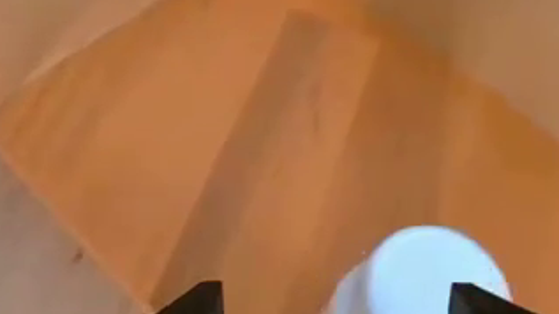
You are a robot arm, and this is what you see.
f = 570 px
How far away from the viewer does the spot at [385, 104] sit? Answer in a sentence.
By my estimate, the spot at [385, 104] is 0.243 meters from the camera.
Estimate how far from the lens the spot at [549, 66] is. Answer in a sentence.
The camera sees the spot at [549, 66] at a depth of 0.226 meters.
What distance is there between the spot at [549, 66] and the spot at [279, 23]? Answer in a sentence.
A straight line from the spot at [549, 66] to the spot at [279, 23] would be 0.115 meters long.
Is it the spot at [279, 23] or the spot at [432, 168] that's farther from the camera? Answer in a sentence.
Ranking the spot at [279, 23] and the spot at [432, 168] by depth, the farther comes out as the spot at [279, 23].
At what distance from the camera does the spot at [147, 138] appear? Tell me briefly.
The spot at [147, 138] sits 0.227 meters from the camera.
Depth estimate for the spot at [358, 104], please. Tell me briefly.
The spot at [358, 104] sits 0.242 meters from the camera.
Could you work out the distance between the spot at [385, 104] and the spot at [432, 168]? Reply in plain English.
Straight-line distance, the spot at [385, 104] to the spot at [432, 168]: 0.035 meters.
